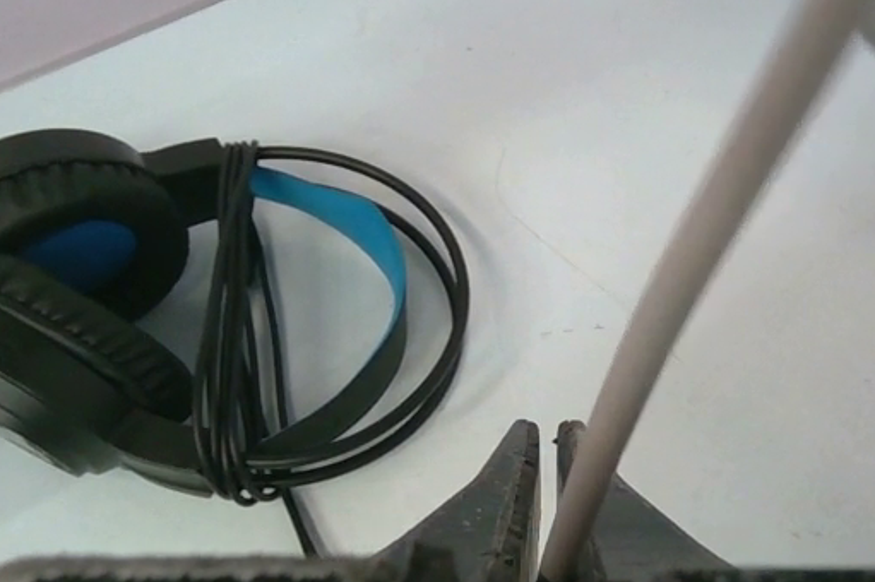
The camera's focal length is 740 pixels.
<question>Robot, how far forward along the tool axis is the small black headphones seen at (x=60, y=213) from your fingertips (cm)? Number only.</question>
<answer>14.6</answer>
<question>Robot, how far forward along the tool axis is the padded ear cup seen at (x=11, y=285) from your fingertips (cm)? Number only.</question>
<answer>10.3</answer>
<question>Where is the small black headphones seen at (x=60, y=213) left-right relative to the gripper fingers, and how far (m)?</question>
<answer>left 0.194</answer>
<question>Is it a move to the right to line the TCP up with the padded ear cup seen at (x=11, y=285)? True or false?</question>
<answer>False.</answer>
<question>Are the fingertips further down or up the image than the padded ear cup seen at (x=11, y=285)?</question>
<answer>Down.</answer>
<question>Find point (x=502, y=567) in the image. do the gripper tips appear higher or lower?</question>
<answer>Higher.</answer>
